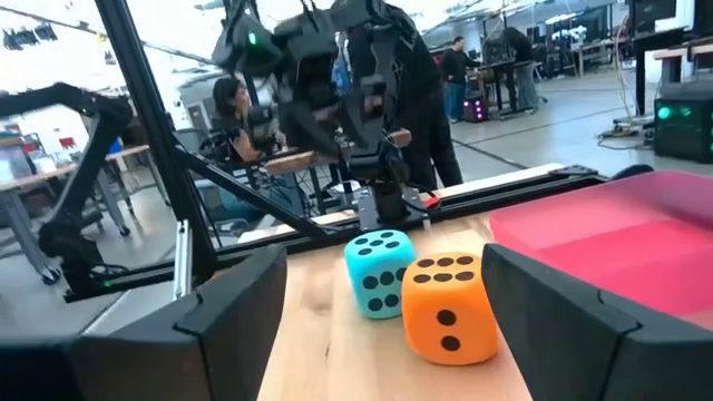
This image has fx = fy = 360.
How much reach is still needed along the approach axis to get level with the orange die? The remaining forward travel before the fingers are even with the orange die is 16.1 cm.
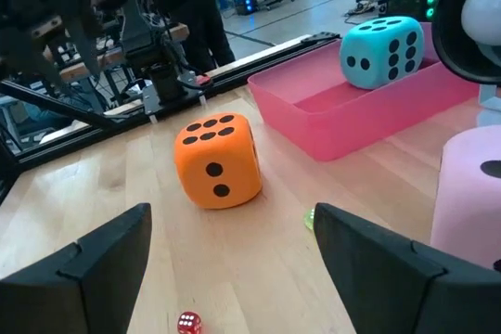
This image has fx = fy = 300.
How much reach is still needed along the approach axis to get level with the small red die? The remaining forward travel before the fingers are even with the small red die is 7.1 cm.
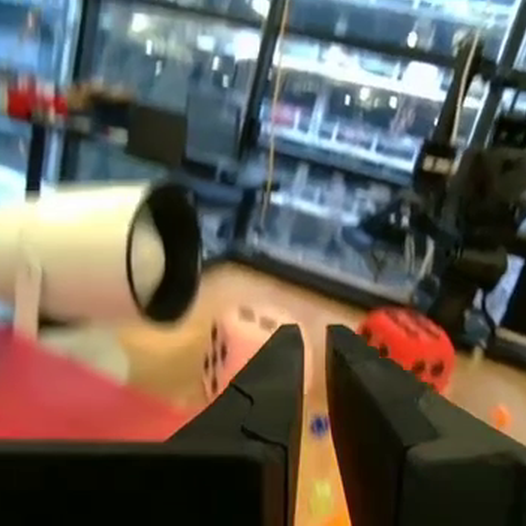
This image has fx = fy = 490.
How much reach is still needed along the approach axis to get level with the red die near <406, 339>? The remaining forward travel before the fingers are even with the red die near <406, 339> is 31.9 cm.
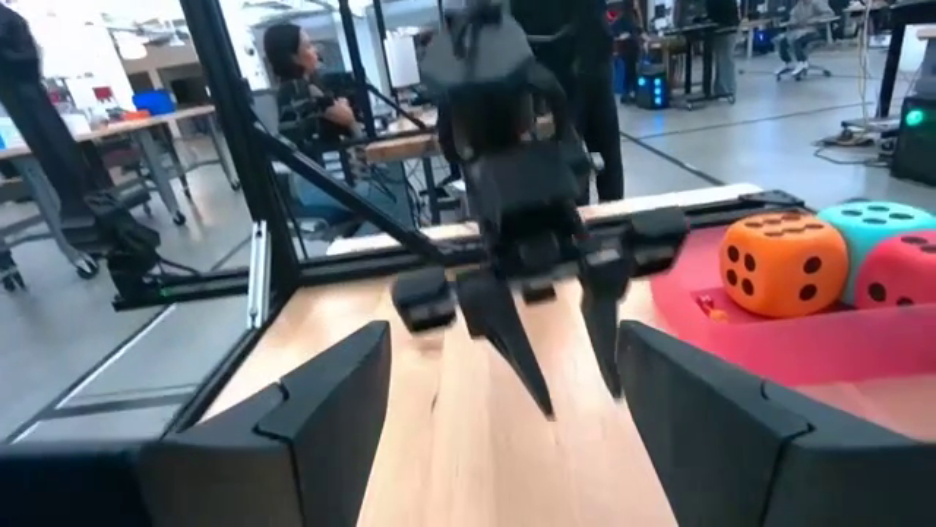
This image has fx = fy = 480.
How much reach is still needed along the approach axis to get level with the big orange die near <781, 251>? The remaining forward travel before the fingers are even with the big orange die near <781, 251> is 30.3 cm.
